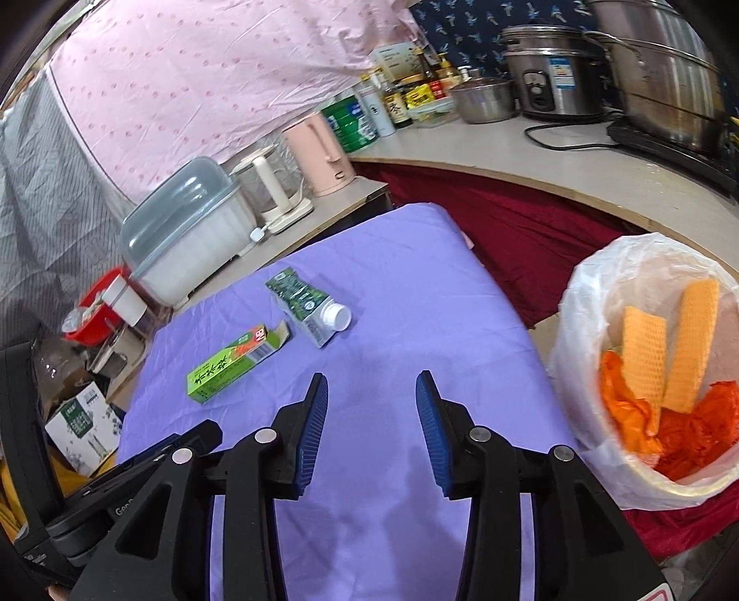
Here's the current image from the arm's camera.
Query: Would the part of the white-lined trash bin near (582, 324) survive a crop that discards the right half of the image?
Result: No.
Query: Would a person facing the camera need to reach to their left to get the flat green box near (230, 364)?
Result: No.
